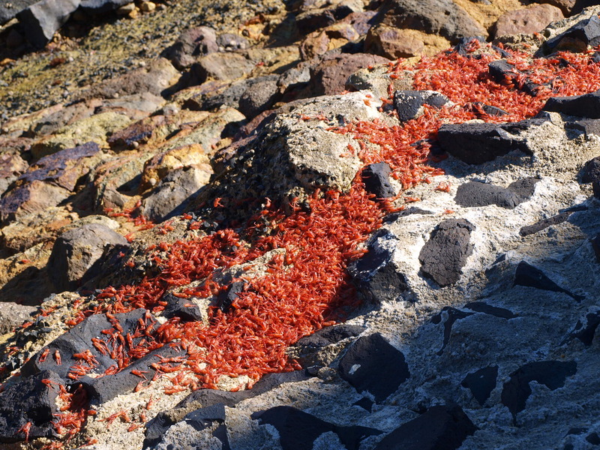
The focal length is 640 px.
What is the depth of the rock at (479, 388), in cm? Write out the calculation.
Edges: (471, 392), (498, 367)
Real span ≈ 25.1 cm
Apparent span = sqrt((498 - 471)^2 + (392 - 367)^2) = 37 px
Depth = focal length * real span / apparent span = 640 * 25.1 / 37 = 434.2 cm
